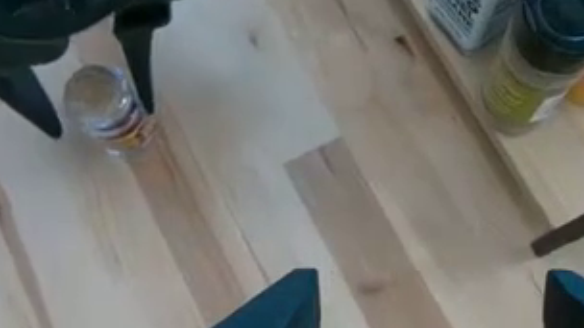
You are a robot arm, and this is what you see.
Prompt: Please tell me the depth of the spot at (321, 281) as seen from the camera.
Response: The camera is 388 millimeters from the spot at (321, 281).

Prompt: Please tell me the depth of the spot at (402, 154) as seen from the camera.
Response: The camera is 408 millimeters from the spot at (402, 154).

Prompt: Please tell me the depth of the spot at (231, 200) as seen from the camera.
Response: The camera is 408 millimeters from the spot at (231, 200).

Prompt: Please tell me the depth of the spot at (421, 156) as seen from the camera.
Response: The camera is 407 millimeters from the spot at (421, 156).

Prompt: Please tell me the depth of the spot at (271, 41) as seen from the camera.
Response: The camera is 440 millimeters from the spot at (271, 41).

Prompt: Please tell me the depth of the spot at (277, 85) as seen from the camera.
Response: The camera is 430 millimeters from the spot at (277, 85).

